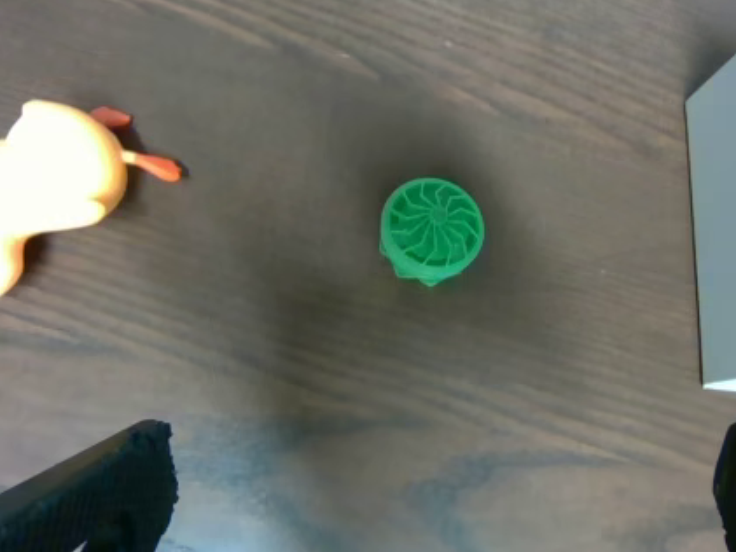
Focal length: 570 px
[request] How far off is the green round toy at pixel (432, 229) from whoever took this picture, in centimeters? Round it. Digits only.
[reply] 28
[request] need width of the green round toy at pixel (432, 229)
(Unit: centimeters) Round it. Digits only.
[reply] 5
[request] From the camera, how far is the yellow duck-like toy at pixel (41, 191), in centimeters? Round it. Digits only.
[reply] 24
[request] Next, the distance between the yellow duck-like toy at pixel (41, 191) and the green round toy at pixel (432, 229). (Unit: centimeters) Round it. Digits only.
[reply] 17
